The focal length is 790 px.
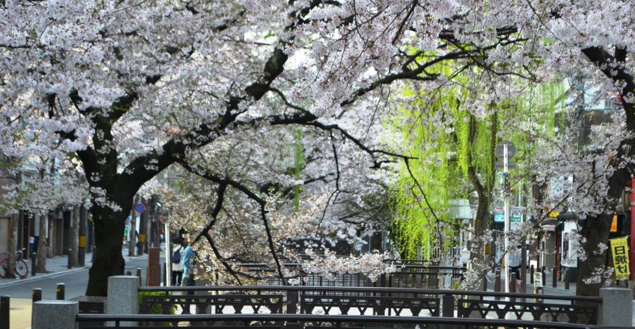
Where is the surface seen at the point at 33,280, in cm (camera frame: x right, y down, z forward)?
(-1042, 424, 2891)

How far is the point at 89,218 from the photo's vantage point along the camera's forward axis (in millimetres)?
55281

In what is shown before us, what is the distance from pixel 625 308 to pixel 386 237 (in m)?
27.8

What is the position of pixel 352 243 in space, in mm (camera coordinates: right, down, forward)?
(1273, 2842, 28484)

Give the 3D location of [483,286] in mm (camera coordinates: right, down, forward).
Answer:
(4328, 3186, 20484)

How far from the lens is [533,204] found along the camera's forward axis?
47.0 ft

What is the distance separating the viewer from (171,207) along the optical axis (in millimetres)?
16062

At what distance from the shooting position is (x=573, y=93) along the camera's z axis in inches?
841

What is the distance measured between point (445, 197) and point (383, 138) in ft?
7.79

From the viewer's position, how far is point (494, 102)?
14.5 m

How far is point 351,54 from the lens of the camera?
26.0 feet

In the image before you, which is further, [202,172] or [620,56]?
[202,172]

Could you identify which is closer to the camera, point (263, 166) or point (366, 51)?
point (366, 51)

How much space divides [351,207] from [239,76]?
17.5 m

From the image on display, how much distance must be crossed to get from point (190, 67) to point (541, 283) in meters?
15.8

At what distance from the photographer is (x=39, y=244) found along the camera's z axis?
3284cm

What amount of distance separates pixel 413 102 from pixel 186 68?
486 centimetres

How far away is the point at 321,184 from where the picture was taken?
28.9 metres

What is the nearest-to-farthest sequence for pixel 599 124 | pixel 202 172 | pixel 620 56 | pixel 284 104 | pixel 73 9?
pixel 73 9 < pixel 620 56 < pixel 202 172 < pixel 284 104 < pixel 599 124

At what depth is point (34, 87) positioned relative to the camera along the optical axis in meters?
9.40

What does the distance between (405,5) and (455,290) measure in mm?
4059

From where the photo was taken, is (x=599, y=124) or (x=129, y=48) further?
(x=599, y=124)

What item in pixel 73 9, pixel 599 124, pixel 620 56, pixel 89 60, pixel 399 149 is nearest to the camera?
pixel 73 9
